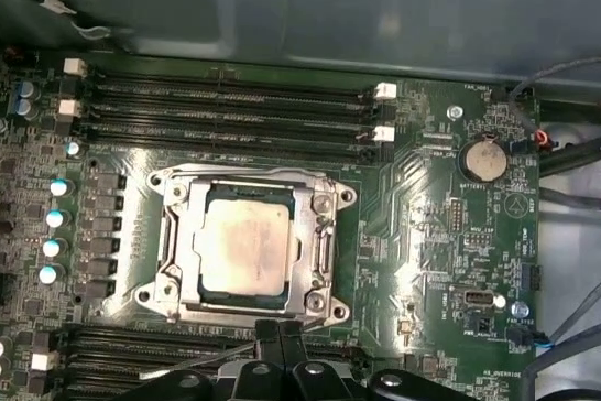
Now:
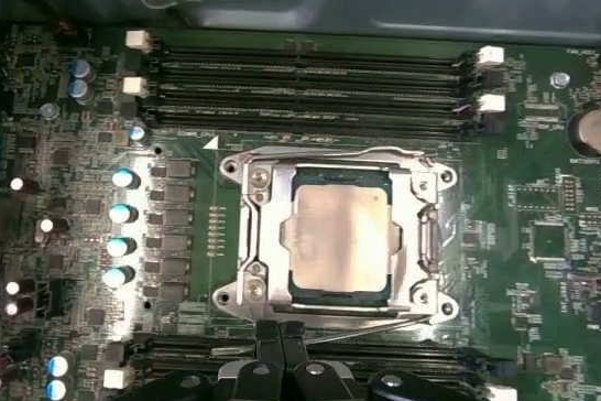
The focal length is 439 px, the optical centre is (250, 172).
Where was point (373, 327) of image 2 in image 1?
hidden
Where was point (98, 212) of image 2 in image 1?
[38, 216]
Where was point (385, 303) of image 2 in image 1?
[283, 306]
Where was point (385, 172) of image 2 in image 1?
[290, 190]
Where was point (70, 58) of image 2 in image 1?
[19, 78]
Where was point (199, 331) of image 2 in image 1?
[121, 323]
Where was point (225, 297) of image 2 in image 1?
[145, 295]
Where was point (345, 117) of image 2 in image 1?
[259, 139]
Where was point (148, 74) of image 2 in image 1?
[83, 97]
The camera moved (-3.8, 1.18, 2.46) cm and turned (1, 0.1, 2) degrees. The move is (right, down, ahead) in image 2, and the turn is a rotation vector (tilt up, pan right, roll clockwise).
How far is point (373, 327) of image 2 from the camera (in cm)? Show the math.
In image 1: hidden, so can't triangulate
Estimated depth ≈ 18.1 cm
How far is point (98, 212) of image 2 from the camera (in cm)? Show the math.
In image 1: (38, 216)
Lens distortion: small
With the camera's turn undone = (38, 216) rotated by (-1, -0.1, -2) degrees = (38, 231)
Parallax in x = 38 − 98 = -60 px
Pixels from centre = 38 − 250 = -212 px
Depth = (focal length × move right − pixels from centre × move ahead) / parallax = (439 × (-3.8) − (-212) × 2.46) / (-60) = (-1668.2 − (-521.52)) / (-60) = -1146.68 / (-60) = 19.1 cm
